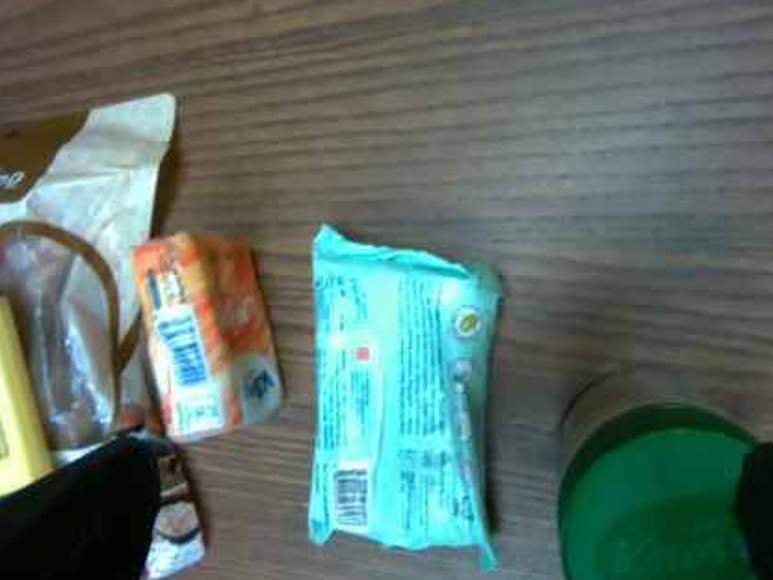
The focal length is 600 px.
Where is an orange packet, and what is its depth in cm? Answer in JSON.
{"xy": [216, 370], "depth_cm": 21.8}
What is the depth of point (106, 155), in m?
0.256
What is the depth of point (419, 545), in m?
0.244
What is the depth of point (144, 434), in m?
0.260
